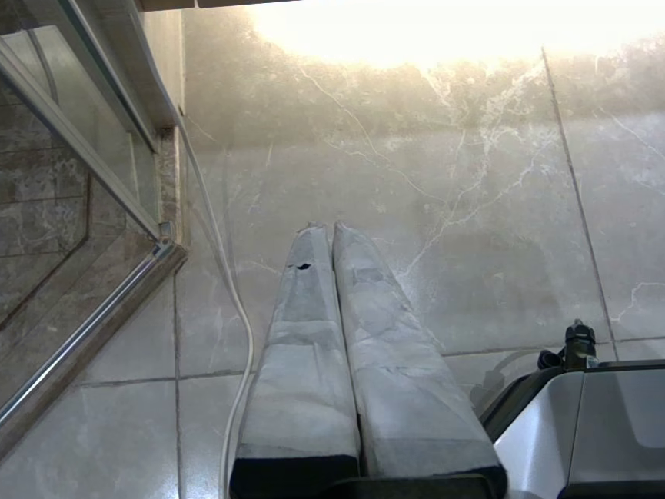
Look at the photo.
Need depth of the point at (547, 163) from the camera.

69.4 centimetres.

I want to know how far the point at (184, 350) is from the camera.

58.0 centimetres.

what is distance of the point at (517, 252) to the camera

65.6 centimetres.

